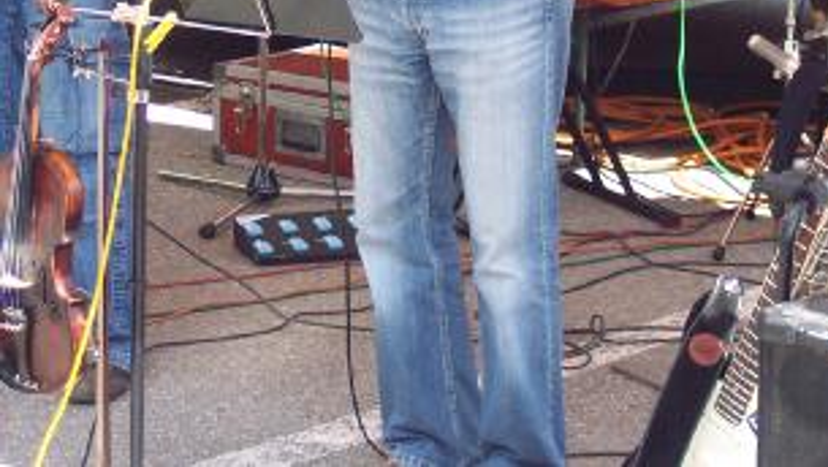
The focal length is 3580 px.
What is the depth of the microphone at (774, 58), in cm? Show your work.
Opposite edges: (746, 44), (797, 68)
Physical size parallel to the image plane ≈ 12.3 cm
Apparent size = √((797 - 746)² + (68 - 44)²) = 56 px
Distance from the camera = focal length · physical size / apparent size = 3580 · 12.3 / 56 = 786.3 cm
